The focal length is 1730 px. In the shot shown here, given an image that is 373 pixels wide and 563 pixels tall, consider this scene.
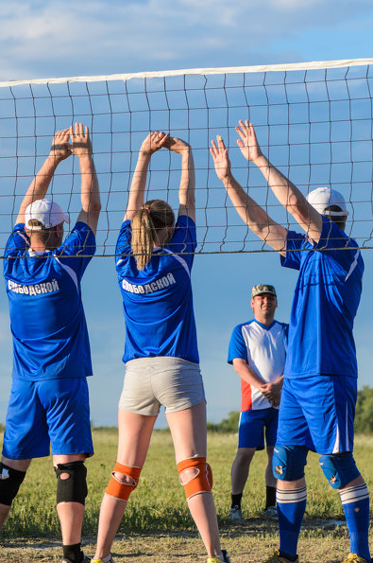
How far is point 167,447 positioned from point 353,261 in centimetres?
3968

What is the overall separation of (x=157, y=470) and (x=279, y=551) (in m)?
19.7

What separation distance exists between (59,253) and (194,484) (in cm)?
233

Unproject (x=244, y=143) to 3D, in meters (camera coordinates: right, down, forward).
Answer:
(0.44, -1.05, 13.17)

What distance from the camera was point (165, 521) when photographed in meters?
18.6

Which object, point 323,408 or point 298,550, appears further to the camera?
point 298,550

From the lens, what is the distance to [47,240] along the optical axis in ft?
45.2

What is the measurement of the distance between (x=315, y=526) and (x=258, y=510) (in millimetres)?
1354

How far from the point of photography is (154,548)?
15795 mm

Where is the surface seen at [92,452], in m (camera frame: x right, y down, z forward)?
(-0.73, 1.32, 13.33)

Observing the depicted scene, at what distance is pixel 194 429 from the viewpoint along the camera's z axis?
1253 cm

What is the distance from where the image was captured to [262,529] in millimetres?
17889

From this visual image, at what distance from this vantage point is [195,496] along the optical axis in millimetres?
12307

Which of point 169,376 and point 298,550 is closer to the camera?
point 169,376

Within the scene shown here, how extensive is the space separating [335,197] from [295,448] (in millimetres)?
1924

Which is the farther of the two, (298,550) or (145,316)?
(298,550)

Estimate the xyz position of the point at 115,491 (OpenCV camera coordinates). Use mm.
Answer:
(-519, 1536, 12694)

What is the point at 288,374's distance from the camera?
12798mm

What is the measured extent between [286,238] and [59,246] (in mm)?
1867

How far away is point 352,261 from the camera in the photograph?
12.8 metres

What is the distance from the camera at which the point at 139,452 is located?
12800 millimetres
